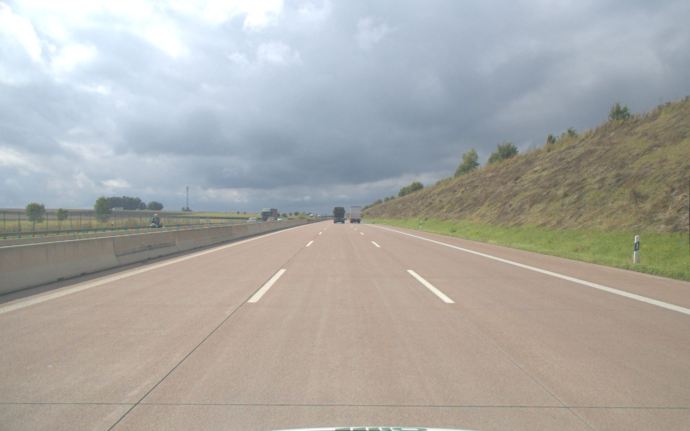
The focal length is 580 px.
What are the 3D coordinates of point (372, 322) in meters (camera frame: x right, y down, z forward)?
(0.32, 1.50, 8.28)

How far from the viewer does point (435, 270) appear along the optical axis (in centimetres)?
1628

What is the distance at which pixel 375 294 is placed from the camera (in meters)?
11.2

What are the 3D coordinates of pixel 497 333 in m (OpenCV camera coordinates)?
(1.94, 1.53, 7.69)

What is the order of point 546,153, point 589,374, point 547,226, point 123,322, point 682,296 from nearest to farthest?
1. point 589,374
2. point 123,322
3. point 682,296
4. point 547,226
5. point 546,153

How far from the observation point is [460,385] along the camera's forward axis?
530 centimetres

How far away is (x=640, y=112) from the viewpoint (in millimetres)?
51341

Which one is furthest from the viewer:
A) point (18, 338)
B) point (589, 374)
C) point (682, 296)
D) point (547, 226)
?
point (547, 226)

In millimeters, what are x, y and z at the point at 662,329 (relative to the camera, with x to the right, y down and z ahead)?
(4378, 1574, 8136)

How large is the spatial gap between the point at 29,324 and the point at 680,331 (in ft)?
29.2

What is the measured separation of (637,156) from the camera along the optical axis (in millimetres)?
39501

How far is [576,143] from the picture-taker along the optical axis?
6242 cm

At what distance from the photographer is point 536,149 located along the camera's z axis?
77673 mm

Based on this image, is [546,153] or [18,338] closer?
[18,338]

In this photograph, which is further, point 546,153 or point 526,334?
point 546,153

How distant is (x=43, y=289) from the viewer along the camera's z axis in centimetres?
1157

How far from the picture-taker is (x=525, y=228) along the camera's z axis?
136 feet

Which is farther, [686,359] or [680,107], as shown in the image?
[680,107]

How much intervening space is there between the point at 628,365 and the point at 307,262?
43.5 feet

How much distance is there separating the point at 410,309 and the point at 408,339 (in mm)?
2375

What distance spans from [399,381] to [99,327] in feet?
14.7

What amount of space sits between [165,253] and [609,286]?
14343 mm

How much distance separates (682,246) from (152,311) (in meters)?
20.2
